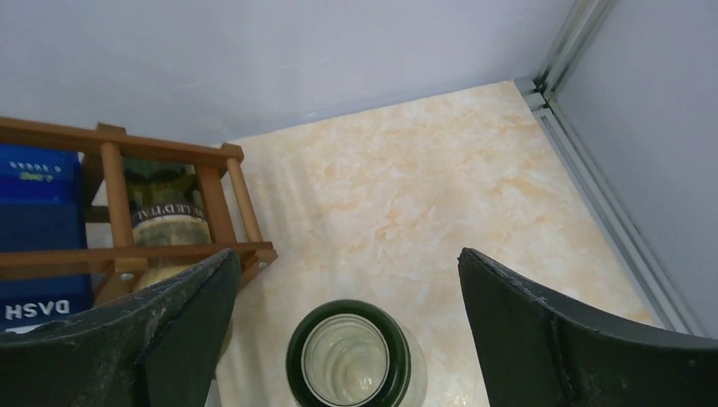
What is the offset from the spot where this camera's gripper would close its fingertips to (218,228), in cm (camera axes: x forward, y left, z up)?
(17.6, 12.2, 0.0)

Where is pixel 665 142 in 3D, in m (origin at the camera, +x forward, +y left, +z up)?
(0.390, -0.330, 0.068)

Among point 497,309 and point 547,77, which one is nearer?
point 497,309

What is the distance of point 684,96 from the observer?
0.358 metres

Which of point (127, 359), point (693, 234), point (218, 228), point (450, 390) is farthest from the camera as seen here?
point (693, 234)

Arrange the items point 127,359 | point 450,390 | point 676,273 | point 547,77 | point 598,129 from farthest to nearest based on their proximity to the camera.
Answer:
point 547,77 → point 598,129 → point 676,273 → point 450,390 → point 127,359

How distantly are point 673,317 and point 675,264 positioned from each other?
0.216 ft

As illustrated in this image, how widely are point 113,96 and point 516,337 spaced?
0.453 m

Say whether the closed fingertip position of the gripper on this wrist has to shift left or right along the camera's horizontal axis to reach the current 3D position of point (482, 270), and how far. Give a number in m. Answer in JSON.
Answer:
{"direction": "right", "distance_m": 0.046}

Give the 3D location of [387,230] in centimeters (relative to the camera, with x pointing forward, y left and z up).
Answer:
(42.0, -3.2, -2.8)

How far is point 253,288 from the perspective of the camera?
1.298 feet

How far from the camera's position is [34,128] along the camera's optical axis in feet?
0.827

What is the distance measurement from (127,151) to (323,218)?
0.677 ft

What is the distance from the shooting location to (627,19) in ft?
1.299

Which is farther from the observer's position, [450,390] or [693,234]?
[693,234]

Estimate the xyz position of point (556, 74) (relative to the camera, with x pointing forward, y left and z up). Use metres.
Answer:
(0.504, -0.274, 0.183)

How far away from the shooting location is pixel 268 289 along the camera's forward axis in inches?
15.53

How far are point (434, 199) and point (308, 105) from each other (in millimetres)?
202

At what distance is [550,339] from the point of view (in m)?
0.081

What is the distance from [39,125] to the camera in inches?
10.06

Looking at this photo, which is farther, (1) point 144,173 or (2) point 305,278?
(2) point 305,278

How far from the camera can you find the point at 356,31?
0.397m

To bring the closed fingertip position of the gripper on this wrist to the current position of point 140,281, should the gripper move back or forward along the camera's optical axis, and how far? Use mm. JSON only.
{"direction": "forward", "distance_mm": 121}

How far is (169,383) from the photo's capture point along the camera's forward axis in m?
0.093

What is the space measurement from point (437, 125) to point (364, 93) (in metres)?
0.104

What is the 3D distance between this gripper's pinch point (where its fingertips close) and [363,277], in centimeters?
25.4

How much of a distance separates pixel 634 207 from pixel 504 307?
0.457 m
